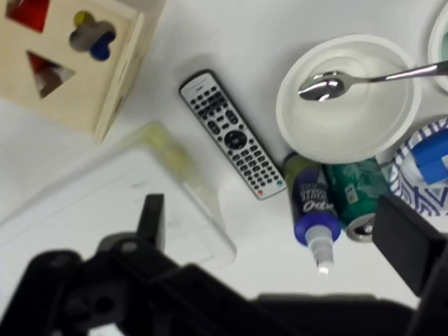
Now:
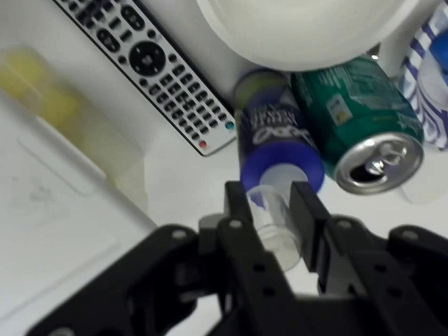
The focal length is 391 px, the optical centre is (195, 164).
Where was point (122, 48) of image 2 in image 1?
[221, 132]
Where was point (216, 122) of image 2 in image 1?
[271, 180]
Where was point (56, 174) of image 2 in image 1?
[187, 213]
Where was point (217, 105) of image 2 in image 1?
[273, 170]
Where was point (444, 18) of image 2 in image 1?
[417, 140]
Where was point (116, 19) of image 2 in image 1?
[222, 117]
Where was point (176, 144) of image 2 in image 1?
[241, 189]
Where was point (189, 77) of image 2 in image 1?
[259, 152]
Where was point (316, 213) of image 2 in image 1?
on the gripper
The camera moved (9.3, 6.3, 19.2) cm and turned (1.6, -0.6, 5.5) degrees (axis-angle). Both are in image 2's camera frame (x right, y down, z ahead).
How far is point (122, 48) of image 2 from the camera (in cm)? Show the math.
In image 1: (221, 132)
Lens distortion: small
With the camera's turn undone = (221, 132) rotated by (-1.6, 0.6, -5.5) degrees = (222, 140)
Shift in x = 222 − 122 = 100 px
Pixels from centre = 222 − 195 = 27 px
Depth = (focal length × move right − pixels from centre × move ahead) ÷ shift = (391 × 9.3 − 27 × 19.2) ÷ 100 = (3636.3 − 518.4) ÷ 100 = 3117.9 ÷ 100 = 31.2 cm
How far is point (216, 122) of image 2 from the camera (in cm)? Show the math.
In image 1: (271, 180)
Lens distortion: small
With the camera's turn undone = (271, 180) rotated by (-1.6, 0.6, -5.5) degrees = (277, 183)
Shift in x = 277 − 216 = 61 px
Pixels from centre = 277 − 195 = 82 px
Depth = (focal length × move right − pixels from centre × move ahead) ÷ shift = (391 × 9.3 − 82 × 19.2) ÷ 61 = (3636.3 − 1574.4) ÷ 61 = 2061.9 ÷ 61 = 33.8 cm
